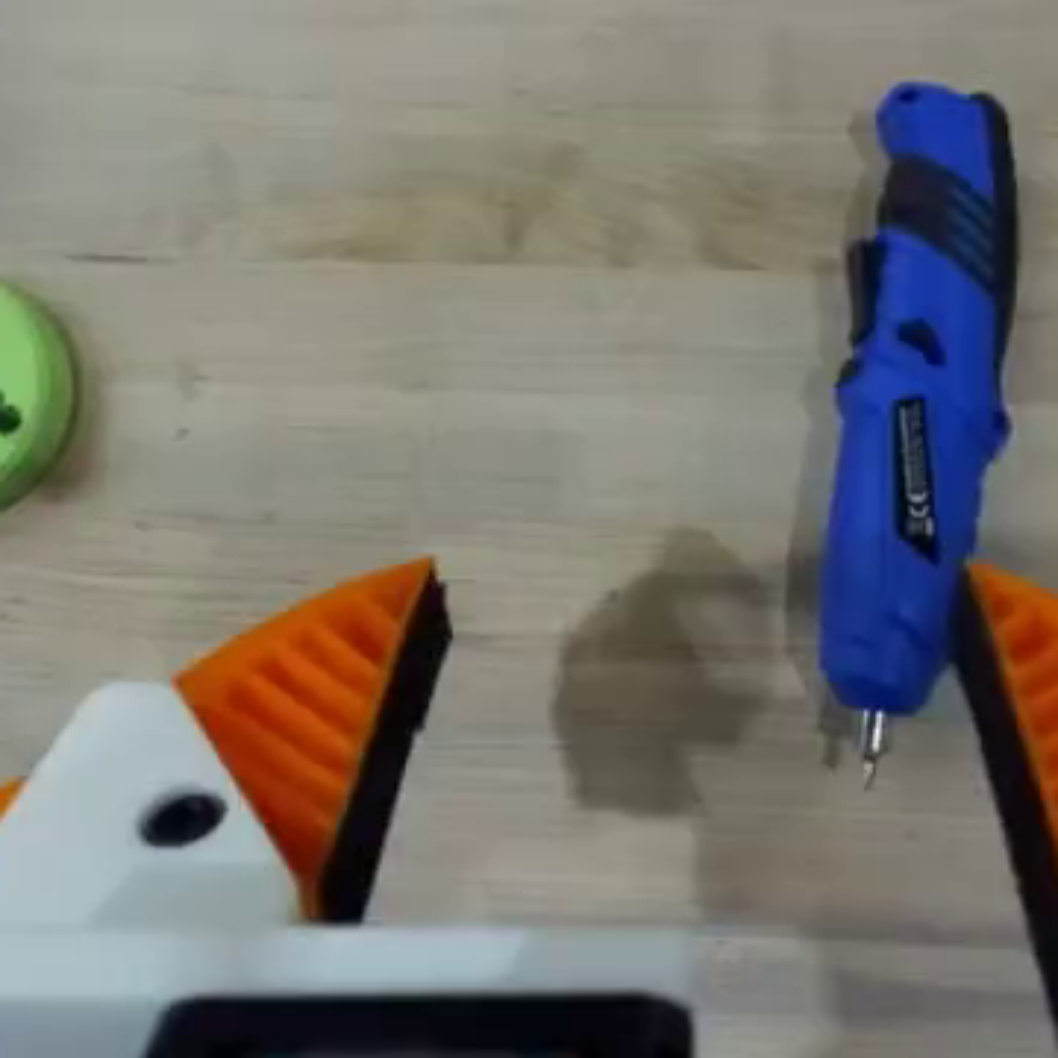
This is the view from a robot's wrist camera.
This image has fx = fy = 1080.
> will need to grip the blue screwdriver, how wide is it
Use millimeters. A rough figure will do. Leave out the unit.
51
